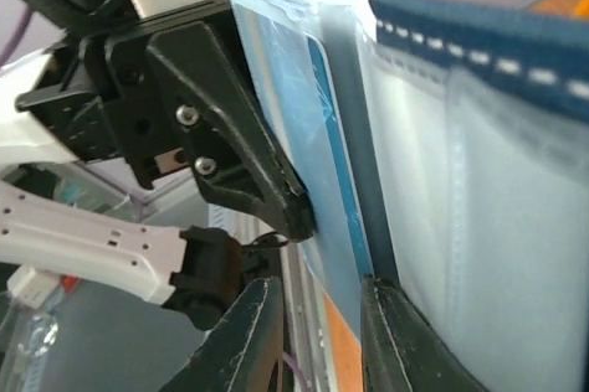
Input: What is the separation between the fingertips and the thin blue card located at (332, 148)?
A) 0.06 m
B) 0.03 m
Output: B
